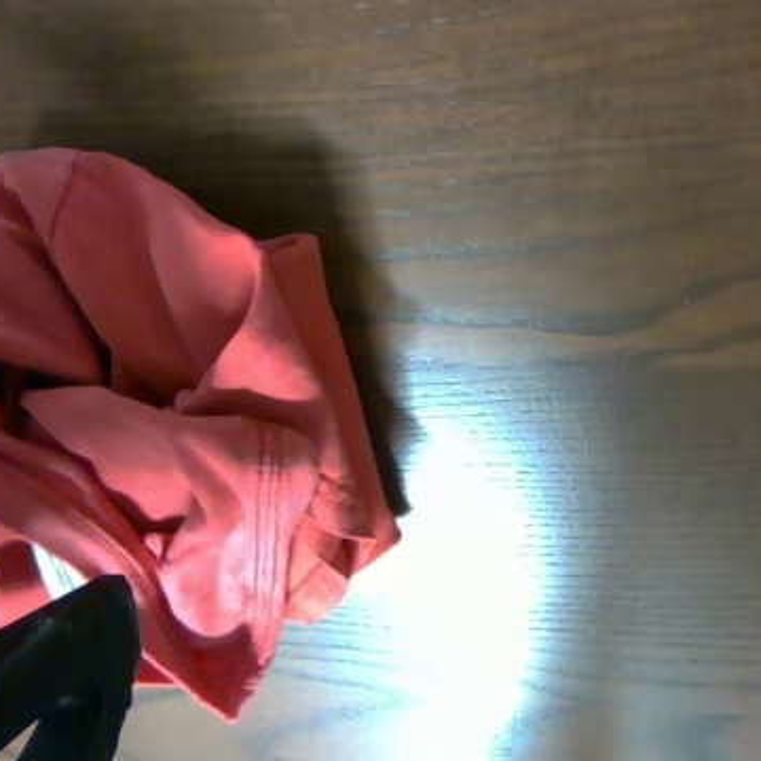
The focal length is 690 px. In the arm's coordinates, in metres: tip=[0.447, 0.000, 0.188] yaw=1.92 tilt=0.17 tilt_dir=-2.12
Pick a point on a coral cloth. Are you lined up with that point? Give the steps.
Coral cloth: at (94, 400)
Going straight down, the gripper lands at: (525, 323)
Error right in the image ≈ -0.148 m
Error up in the image ≈ -0.018 m
Image right, in the arm's axes = (cos(yaw), sin(yaw)) = (cos(1.92), sin(1.92)) = (-0.342, 0.940)
Image up, in the arm's axes = (-sin(yaw), cos(yaw)) = (-0.940, -0.342)
Move = error right × image right + error up × image up = -0.148 × (-0.342, 0.940) + (-0.018) × (-0.940, -0.342) = (0.068, -0.133) m
Target = tip + move = (0.447, 0.000) + (0.068, -0.133) = (0.515, -0.133) m
Length of the move = √(0.068² + (-0.133)²) = 0.149 m
Lined up (within 0.02 m)? 0.149 ≥ 0.02, so no
